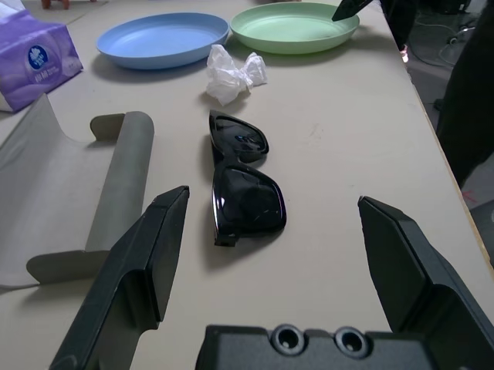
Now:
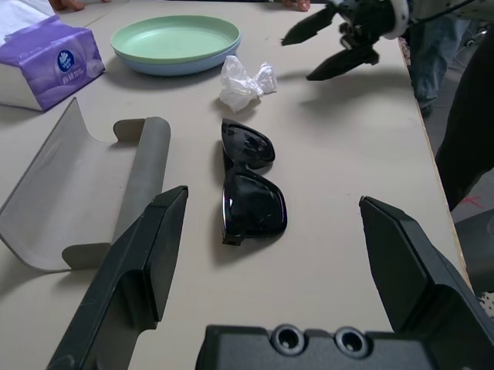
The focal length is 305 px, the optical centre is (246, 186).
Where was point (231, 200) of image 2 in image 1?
[222, 197]
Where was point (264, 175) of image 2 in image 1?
[258, 168]
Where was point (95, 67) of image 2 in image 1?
[71, 65]
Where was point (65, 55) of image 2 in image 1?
[37, 51]
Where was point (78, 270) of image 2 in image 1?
[48, 285]
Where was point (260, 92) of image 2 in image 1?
[249, 83]
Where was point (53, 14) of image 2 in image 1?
[23, 9]
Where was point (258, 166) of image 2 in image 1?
[251, 159]
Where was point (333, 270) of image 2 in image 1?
[341, 269]
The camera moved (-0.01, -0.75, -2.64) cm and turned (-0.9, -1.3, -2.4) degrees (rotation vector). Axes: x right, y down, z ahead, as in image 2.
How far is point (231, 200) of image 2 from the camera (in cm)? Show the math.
Same point in image 1: (222, 197)
Lens distortion: small
Without the rotation = (222, 197) rotated by (0.9, 1.3, 2.4) degrees = (229, 191)
Shift in y = 191 - 200 = -9 px, too small to triangulate
Depth by eye ≈ 23.3 cm
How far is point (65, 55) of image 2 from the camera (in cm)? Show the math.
Same point in image 1: (37, 51)
Lens distortion: small
Without the rotation = (37, 51) rotated by (0.9, 1.3, 2.4) degrees = (51, 39)
Shift in y = 39 - 55 = -16 px
Pixels from centre = 39 - 186 = -147 px
Depth = (focal length · move down - pixels from centre · move ahead) / shift = (305 · (-0.75) - (-147) · (-2.64)) / (-16) = (-228.75 - 388.08) / (-16) = -616.83 / (-16) = 38.6 cm
